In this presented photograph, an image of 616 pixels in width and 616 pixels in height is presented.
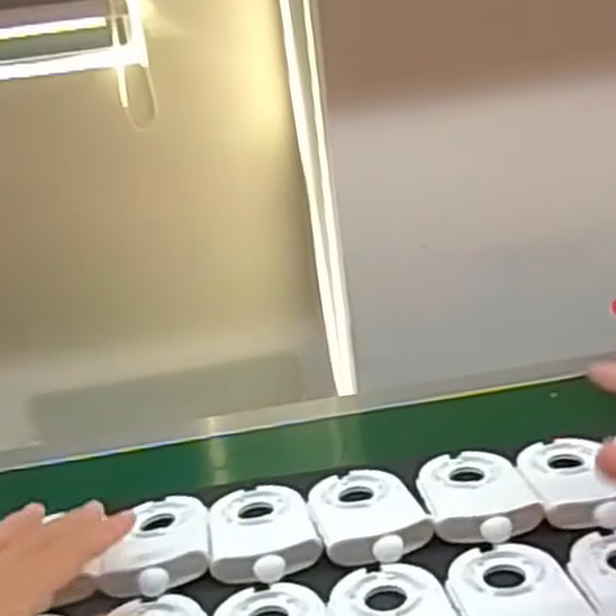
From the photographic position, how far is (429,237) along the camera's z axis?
4.531 feet

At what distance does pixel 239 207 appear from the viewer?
175.9 cm

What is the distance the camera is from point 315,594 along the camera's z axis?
0.442m

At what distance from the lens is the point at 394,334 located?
1.368 meters

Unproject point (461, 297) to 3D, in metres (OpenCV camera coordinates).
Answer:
(0.242, -0.016, 1.411)

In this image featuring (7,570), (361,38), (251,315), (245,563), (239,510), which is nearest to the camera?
(7,570)

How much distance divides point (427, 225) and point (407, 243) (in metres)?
0.043

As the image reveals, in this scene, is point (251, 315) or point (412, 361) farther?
point (251, 315)

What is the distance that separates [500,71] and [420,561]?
105.3 cm

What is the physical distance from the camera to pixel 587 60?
1.359 m

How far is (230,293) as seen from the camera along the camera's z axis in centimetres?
187.1

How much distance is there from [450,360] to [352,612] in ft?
3.306

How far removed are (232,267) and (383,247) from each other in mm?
541

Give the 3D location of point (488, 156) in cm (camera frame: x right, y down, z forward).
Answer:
(28.1, -23.6, 139.4)

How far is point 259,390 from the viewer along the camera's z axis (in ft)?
6.423

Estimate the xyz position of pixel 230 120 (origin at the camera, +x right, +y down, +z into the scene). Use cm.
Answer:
(-14.3, -34.7, 167.2)

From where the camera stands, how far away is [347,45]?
1.343m

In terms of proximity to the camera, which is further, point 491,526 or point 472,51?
point 472,51

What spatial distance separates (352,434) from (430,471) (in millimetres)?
917

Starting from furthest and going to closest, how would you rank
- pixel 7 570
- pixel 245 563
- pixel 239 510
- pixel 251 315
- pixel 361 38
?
pixel 251 315 → pixel 361 38 → pixel 239 510 → pixel 245 563 → pixel 7 570

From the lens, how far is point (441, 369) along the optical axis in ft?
4.618

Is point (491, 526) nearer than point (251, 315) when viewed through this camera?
Yes

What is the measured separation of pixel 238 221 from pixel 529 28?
68.3 centimetres
